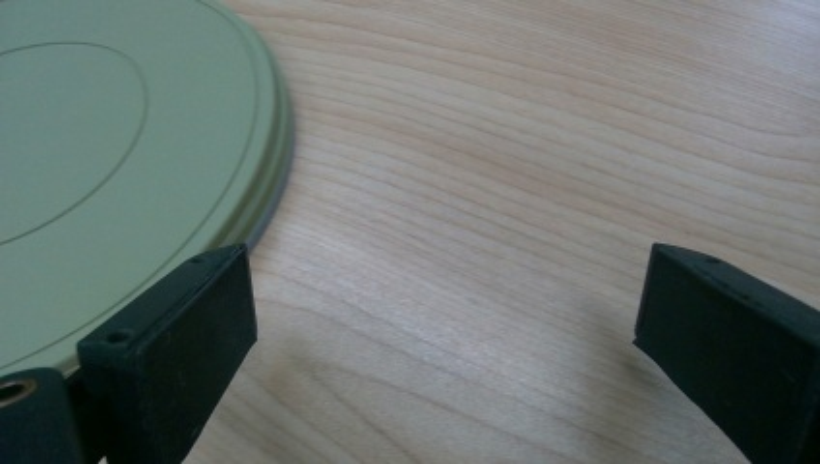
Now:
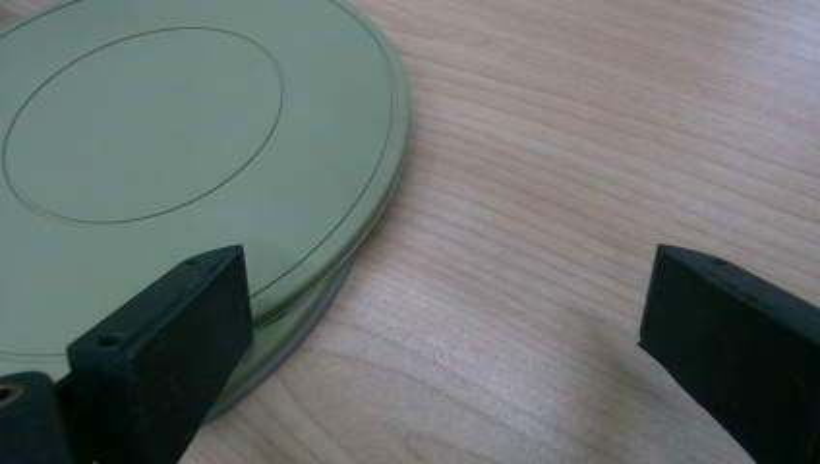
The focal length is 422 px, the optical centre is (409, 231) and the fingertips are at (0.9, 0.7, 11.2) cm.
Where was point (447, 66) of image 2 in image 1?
[373, 32]
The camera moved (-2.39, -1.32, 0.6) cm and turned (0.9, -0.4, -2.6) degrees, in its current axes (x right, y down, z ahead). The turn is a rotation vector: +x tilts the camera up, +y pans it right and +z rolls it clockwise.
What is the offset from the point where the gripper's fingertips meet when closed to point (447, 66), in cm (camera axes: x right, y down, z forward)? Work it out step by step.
In image 1: (373, 32)
Lens distortion: small
Corrected for the turn = (373, 32) rotated by (-0.9, 0.4, 2.6) degrees = (385, 39)
Disparity in x = 385 − 447 = -62 px
Pixels from centre = 385 − 409 = -24 px
Depth = (focal length × move right − pixels from centre × move ahead) ÷ disparity = (422 × (-2.39) − (-24) × 0.6) ÷ (-62) = (-1008.58 − (-14.4)) ÷ (-62) = -994.18 ÷ (-62) = 16.0 cm
Right of the camera = (x − centre x) × depth ÷ focal length = (447 − 409) × 16.0 ÷ 422 = 1.4 cm
Down from the camera = (y − centre y) × depth ÷ focal length = (66 − 231) × 16.0 ÷ 422 = -6.3 cm
From the fingertips = (right, down, depth) − fingertips = (1.4, -6.3, 16.0) − (0.9, 0.7, 11.2) = (0.5, -7.0, 4.8) cm
If I closed now, would that point be between the fingertips? no
